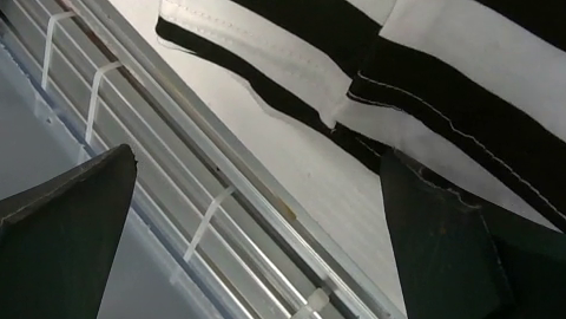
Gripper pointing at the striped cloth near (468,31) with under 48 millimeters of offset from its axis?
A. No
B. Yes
A
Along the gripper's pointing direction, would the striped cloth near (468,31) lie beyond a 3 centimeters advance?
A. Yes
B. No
B
